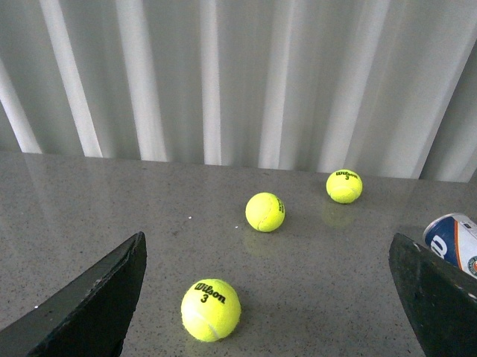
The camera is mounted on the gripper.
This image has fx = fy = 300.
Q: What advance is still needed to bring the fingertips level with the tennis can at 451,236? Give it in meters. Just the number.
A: 0.238
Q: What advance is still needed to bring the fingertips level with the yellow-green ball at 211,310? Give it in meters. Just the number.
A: 0.128
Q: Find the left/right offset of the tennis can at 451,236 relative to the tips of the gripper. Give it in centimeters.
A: right 28.7
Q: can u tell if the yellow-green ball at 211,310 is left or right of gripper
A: left
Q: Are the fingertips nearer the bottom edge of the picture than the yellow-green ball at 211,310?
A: no
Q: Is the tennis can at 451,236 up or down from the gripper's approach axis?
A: down
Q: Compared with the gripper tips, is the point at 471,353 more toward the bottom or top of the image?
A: bottom
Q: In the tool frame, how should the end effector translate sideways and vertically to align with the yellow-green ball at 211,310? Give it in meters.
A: left 0.037, down 0.206
